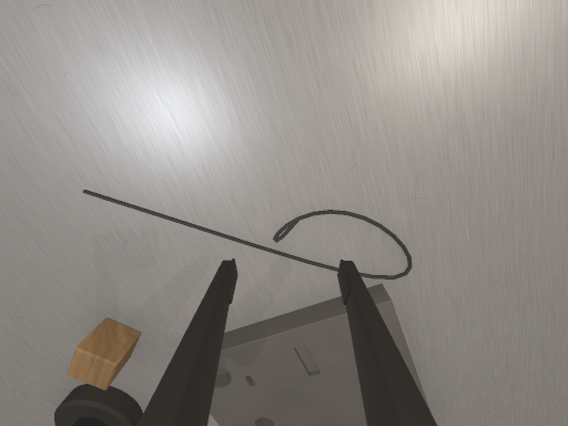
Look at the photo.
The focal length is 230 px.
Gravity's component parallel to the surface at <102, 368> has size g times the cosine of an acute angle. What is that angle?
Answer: 90°
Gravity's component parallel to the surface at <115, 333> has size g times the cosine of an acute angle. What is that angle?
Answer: 0°
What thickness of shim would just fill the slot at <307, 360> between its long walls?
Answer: 0.011 m
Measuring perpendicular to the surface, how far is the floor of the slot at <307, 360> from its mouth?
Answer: 0.004 m
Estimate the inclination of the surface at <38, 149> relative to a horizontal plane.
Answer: 0°
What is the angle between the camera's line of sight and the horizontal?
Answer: 70°
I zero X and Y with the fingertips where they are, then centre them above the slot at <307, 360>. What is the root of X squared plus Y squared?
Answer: 0.119 m
